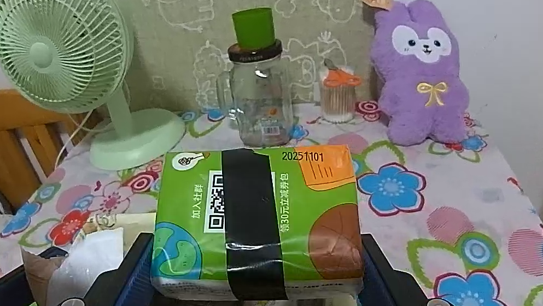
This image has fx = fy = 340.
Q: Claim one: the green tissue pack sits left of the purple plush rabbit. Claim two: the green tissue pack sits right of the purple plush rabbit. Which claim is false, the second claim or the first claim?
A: the second claim
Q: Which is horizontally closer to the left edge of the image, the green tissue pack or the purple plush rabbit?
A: the green tissue pack
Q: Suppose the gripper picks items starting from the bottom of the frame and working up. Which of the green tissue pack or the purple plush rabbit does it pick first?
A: the green tissue pack
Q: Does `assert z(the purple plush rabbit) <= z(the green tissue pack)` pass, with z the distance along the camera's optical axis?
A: no
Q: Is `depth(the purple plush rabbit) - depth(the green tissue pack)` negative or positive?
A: positive
